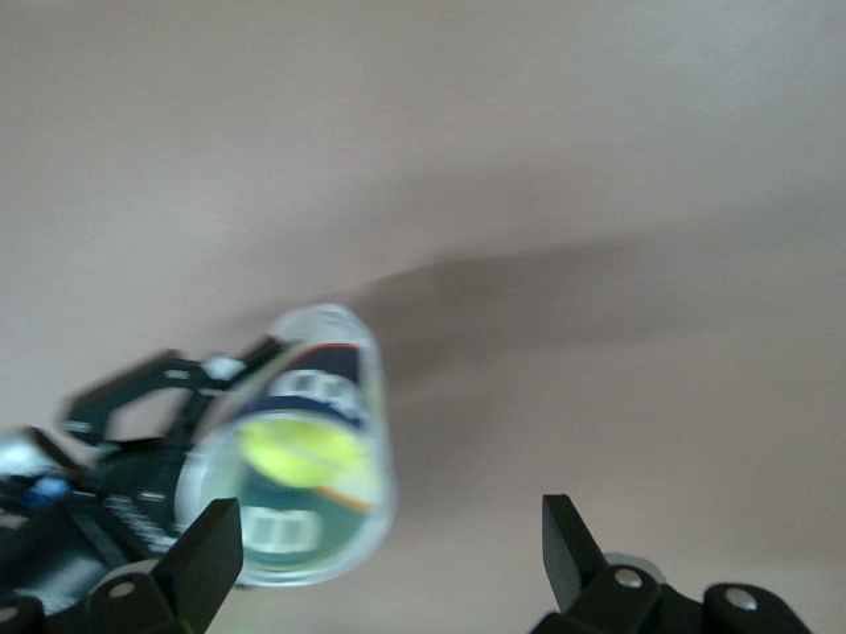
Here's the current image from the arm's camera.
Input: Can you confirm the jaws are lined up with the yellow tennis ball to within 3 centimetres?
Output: No.
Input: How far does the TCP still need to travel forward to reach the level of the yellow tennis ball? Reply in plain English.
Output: About 7.3 centimetres, forward only.
